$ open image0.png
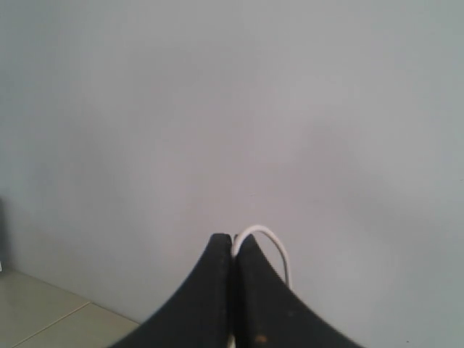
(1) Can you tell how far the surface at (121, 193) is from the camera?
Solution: 77.3 centimeters
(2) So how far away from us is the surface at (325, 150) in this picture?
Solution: 52.0 centimeters
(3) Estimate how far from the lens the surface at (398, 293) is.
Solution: 51.3 centimeters
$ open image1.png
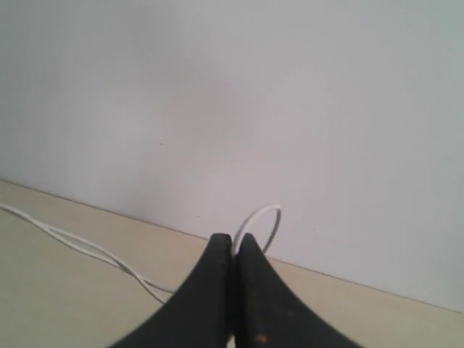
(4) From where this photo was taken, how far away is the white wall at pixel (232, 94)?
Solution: 51.6 centimeters
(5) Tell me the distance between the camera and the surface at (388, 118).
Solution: 49.4 centimeters
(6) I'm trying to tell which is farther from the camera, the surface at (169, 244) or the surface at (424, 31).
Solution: the surface at (169, 244)
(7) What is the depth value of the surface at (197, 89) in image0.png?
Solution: 61.2 centimeters
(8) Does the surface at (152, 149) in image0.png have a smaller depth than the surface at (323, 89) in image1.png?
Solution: no
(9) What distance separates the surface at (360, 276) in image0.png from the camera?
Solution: 53.7 centimeters
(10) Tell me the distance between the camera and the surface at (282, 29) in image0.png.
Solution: 51.4 centimeters
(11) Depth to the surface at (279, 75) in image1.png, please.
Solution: 49.0 centimeters
